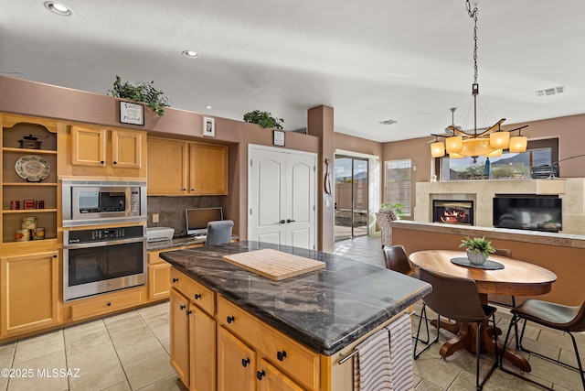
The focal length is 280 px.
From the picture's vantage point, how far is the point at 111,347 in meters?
2.48

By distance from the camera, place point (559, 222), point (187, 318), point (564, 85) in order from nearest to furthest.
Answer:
point (187, 318)
point (564, 85)
point (559, 222)

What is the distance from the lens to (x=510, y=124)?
6363mm

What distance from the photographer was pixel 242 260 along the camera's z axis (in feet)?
6.00

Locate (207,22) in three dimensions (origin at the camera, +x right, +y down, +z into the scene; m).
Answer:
(-0.76, -1.55, 2.49)

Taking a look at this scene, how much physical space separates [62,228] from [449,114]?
6.29 metres

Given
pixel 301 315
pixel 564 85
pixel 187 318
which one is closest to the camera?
pixel 301 315

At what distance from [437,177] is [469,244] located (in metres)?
5.70

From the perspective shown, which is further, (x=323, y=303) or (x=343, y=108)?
(x=343, y=108)

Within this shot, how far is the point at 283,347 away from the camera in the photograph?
1069 millimetres

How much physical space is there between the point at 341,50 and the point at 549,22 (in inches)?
71.9

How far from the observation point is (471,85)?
3924 mm

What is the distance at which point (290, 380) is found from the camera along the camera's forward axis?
1045 millimetres

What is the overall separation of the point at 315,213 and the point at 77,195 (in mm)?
3393

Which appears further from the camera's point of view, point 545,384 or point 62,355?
point 62,355

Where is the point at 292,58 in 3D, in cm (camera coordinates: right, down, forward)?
(1, -156, 316)

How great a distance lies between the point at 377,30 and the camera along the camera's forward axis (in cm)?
259

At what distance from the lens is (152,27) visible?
2535mm

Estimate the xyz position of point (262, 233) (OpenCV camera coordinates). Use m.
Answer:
(-0.46, 0.59, 4.26)

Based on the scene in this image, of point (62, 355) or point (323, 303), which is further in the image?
point (62, 355)

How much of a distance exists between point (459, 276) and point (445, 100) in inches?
141

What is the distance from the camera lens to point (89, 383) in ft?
6.67

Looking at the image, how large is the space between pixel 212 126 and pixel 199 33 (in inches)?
47.6
